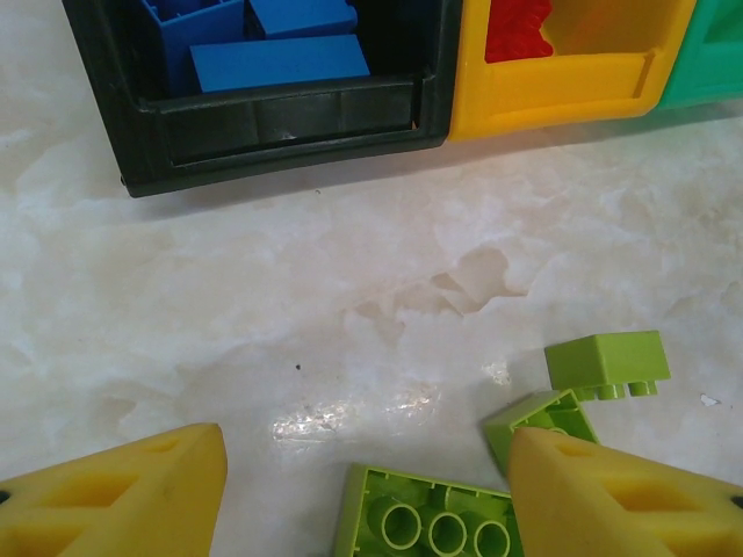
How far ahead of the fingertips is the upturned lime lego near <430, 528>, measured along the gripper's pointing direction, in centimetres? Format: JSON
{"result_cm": 2.5}

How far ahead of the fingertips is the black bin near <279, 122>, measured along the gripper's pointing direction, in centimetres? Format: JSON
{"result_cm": 9.4}

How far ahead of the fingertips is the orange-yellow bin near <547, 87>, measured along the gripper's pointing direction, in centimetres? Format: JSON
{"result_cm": 14.0}

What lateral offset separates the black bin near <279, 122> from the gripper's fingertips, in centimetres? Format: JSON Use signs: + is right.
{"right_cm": -3.0}

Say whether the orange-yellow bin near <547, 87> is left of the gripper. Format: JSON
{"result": false}

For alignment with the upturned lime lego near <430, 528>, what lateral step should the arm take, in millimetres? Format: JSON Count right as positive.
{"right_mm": 20}

